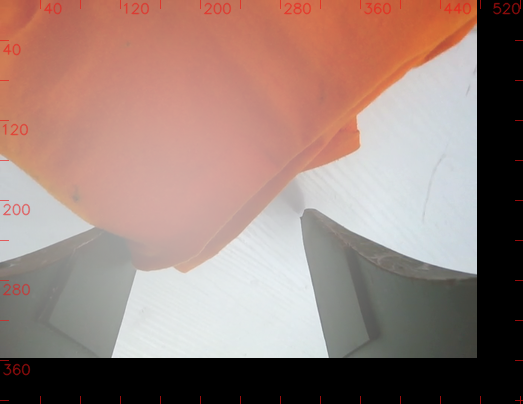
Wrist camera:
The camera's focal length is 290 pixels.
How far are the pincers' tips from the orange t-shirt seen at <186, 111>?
58 millimetres

